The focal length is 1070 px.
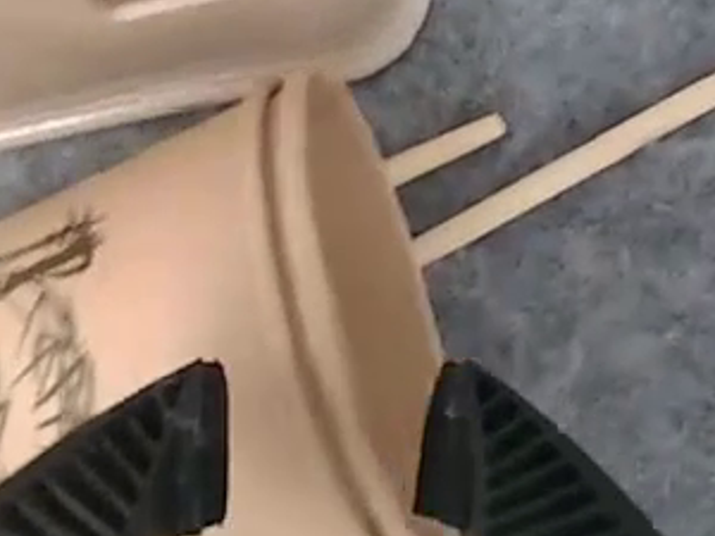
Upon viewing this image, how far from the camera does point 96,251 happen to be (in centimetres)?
14.4

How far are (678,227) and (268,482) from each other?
0.101m

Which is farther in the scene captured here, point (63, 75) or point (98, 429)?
point (63, 75)

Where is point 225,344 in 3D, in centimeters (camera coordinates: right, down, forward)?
(-1.7, 1.0, 13.4)

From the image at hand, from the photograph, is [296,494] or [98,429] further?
[296,494]

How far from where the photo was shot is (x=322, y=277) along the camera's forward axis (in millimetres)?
135

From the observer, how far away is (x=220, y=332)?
0.134 metres

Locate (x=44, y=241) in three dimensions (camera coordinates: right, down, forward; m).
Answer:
(-0.044, -0.004, 0.150)

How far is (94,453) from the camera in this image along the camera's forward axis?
0.109 metres

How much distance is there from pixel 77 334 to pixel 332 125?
0.150 feet

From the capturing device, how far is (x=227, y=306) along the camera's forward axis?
134mm

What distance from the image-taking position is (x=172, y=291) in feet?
0.449

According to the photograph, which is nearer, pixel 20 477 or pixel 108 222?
pixel 20 477

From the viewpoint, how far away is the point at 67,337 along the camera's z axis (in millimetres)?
141

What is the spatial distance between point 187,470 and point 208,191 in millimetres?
40

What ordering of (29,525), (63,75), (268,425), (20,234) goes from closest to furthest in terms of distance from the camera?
1. (29,525)
2. (268,425)
3. (20,234)
4. (63,75)

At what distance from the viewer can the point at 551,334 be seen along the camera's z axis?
0.661 feet

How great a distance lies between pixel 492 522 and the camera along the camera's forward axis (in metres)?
0.104

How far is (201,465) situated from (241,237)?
32mm

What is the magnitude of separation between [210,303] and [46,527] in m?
0.042

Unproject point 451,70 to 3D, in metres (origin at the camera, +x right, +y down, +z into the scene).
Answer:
(0.018, -0.038, 0.206)

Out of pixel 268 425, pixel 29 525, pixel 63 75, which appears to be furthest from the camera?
pixel 63 75

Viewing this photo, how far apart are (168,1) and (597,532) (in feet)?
0.326
